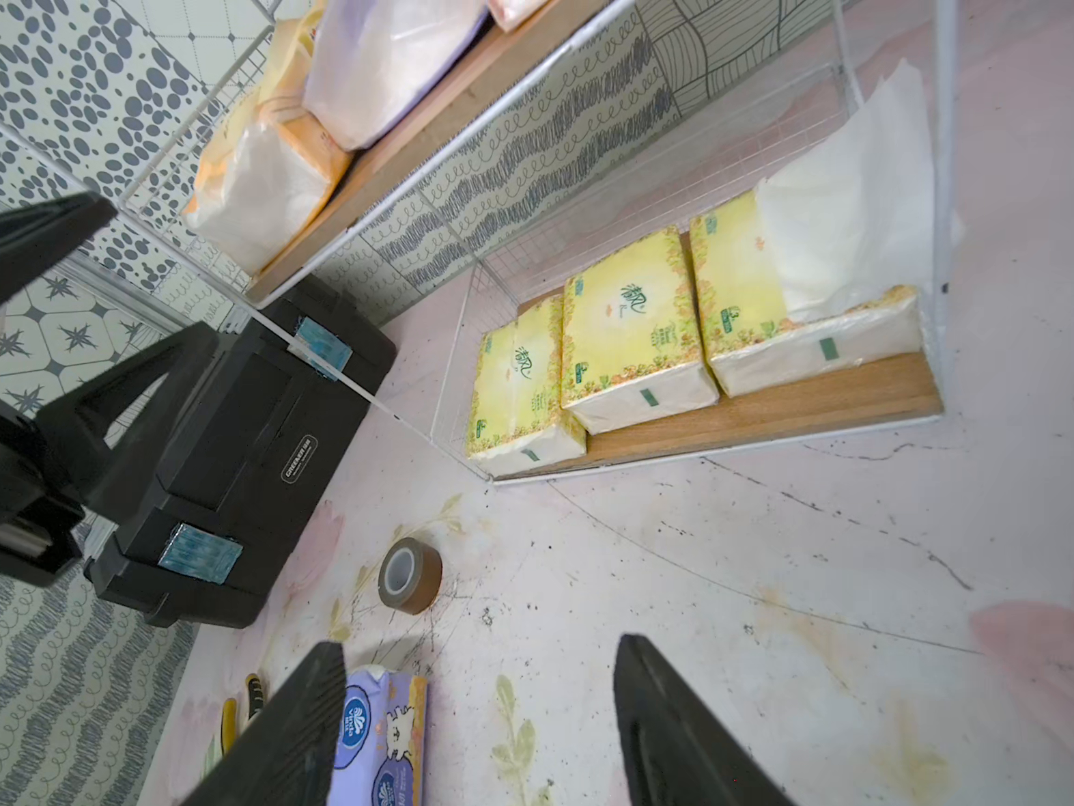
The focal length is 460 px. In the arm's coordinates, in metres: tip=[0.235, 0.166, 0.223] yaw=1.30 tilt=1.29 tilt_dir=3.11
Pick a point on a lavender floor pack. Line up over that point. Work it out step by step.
Lavender floor pack: pixel (382, 738)
Where the gripper would land: (768, 772)
Error right in the picture ≈ -0.216 m
Error up in the picture ≈ 0.025 m
Picture right, in the arm's axes = (cos(yaw), sin(yaw)) = (cos(1.30), sin(1.30)) = (0.267, 0.964)
Picture up, in the arm's axes = (-sin(yaw), cos(yaw)) = (-0.964, 0.267)
Move = error right · picture right + error up · picture up = -0.216 · (0.267, 0.964) + 0.025 · (-0.964, 0.267) = (-0.082, -0.202) m
Goal = tip + move = (0.235, 0.166) + (-0.082, -0.202) = (0.153, -0.036) m
Distance to move = √((-0.082)² + (-0.202)²) = 0.218 m
Lined up before moving (within 0.02 m)? 0.218 ≥ 0.02, so no
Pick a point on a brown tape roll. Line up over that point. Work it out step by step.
Brown tape roll: pixel (410, 574)
Where the gripper would land: (768, 772)
Error right in the picture ≈ -0.226 m
Error up in the picture ≈ 0.140 m
Picture right, in the arm's axes = (cos(yaw), sin(yaw)) = (cos(1.30), sin(1.30)) = (0.267, 0.964)
Picture up, in the arm's axes = (-sin(yaw), cos(yaw)) = (-0.964, 0.267)
Move = error right · picture right + error up · picture up = -0.226 · (0.267, 0.964) + 0.140 · (-0.964, 0.267) = (-0.195, -0.180) m
Goal = tip + move = (0.235, 0.166) + (-0.195, -0.180) = (0.040, -0.014) m
Distance to move = √((-0.195)² + (-0.180)²) = 0.265 m
Lined up before moving (within 0.02 m)? 0.265 ≥ 0.02, so no
